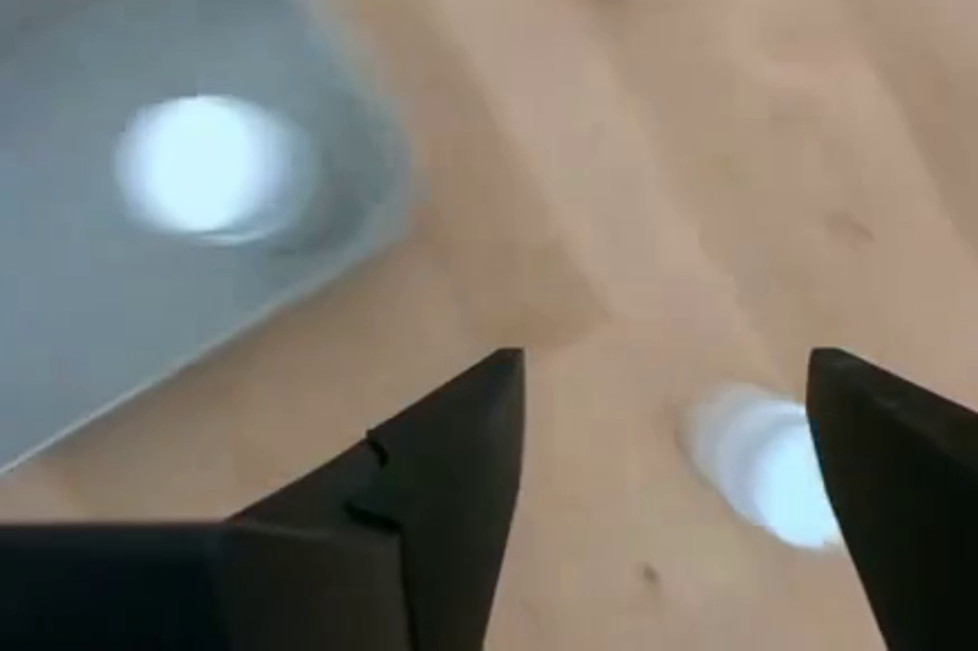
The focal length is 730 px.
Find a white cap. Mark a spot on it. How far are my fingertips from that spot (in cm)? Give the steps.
Where the fingertips would meet: at (663, 376), depth ≈ 10.9 cm
White cap: at (211, 159), depth ≈ 18.4 cm
Forward = object depth − fingertip depth = 18.4 − 10.9 = 7.5 cm
Right of the fingertips ≈ -10.8 cm
Down from the fingertips ≈ -4.2 cm
Straight-line distance = √(forward² + right² + down²) = √(7.5² + (-10.8)² + (-4.2)²) = 13.8 cm
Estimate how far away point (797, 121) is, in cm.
28.3
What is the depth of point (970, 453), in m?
0.070
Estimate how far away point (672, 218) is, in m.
0.275
